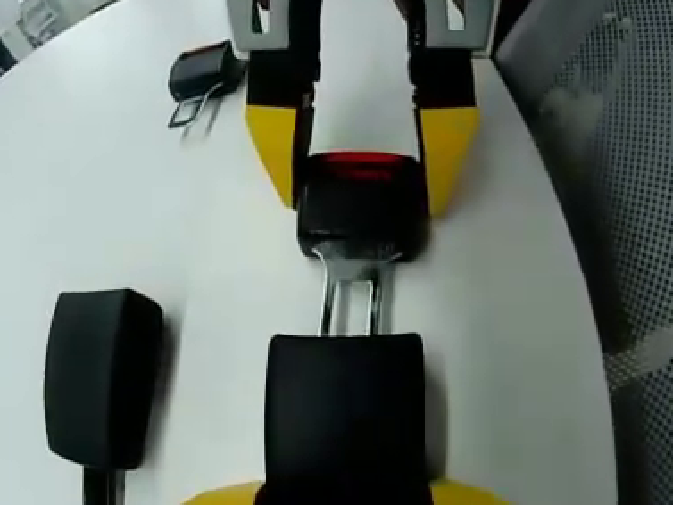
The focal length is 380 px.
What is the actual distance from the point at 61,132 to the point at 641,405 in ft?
1.504

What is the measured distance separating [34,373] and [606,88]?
34.3cm

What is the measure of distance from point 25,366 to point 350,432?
19.6cm

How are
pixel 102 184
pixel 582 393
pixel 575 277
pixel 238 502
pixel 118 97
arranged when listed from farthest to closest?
pixel 118 97 > pixel 102 184 > pixel 575 277 > pixel 582 393 > pixel 238 502

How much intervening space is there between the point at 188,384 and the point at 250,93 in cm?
11.9

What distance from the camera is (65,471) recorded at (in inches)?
4.94

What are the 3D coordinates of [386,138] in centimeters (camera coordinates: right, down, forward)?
(2.6, -6.1, 19.5)

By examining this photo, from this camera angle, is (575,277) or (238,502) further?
(575,277)

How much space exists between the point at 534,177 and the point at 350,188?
0.325 ft

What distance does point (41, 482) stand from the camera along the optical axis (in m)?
0.123

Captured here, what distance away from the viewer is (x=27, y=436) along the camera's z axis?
0.136 meters

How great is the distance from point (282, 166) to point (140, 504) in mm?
154

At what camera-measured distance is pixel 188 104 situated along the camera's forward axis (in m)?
0.234

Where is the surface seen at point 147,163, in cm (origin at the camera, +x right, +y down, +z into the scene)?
(-12.0, -6.0, 21.6)

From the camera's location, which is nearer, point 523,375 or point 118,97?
point 523,375

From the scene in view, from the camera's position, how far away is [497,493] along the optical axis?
106mm

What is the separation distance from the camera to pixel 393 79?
8.75 inches

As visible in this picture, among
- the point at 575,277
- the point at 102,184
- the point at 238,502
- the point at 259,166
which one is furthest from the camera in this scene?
the point at 102,184

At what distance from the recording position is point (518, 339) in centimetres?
13.3

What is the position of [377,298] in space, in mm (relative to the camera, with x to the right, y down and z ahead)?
(16, 18, 144)

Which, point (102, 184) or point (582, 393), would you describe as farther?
point (102, 184)

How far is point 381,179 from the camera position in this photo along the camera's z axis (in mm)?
145

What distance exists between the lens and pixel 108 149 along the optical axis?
0.776ft
